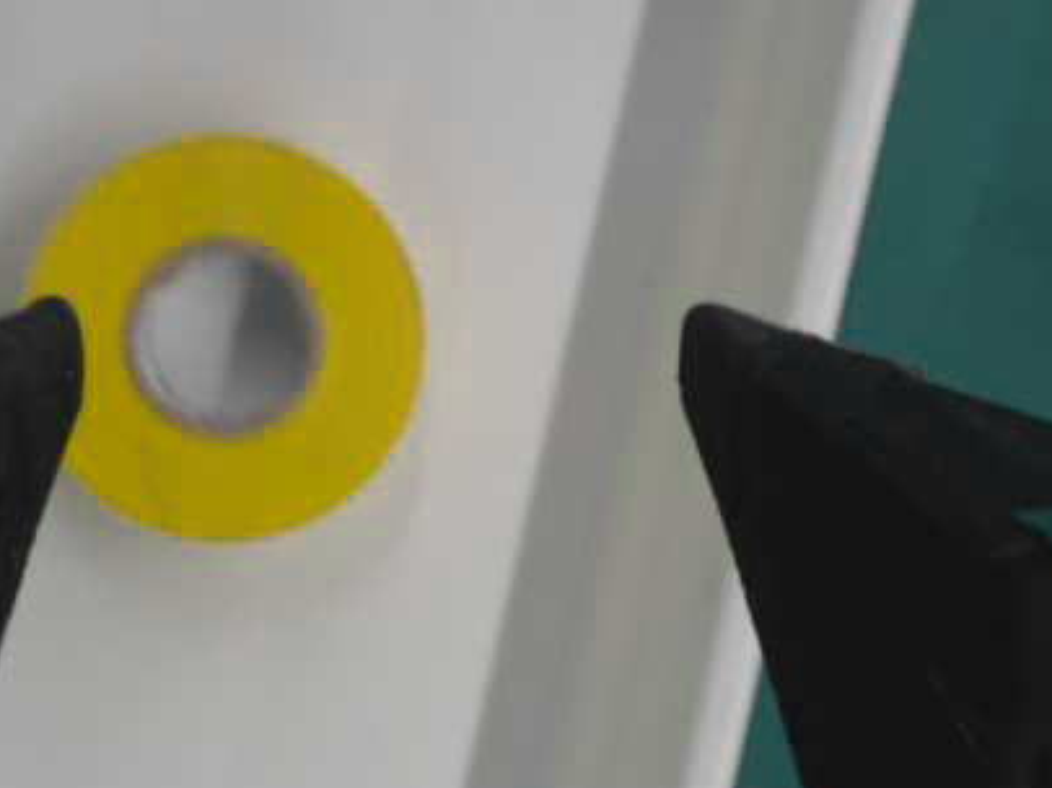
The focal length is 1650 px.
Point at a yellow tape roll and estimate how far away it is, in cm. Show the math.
Position in the image: (190, 480)
Edges: (190, 141), (277, 533)
Size in the image = sqrt((277 - 190)^2 + (533 - 141)^2) = 402 px
Real size: about 7.4 cm
Depth = focal length * real size / size in the image = 1650 * 7.4 / 402 = 30.4 cm
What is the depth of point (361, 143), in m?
0.326
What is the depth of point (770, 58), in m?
0.309
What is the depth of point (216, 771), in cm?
32.3
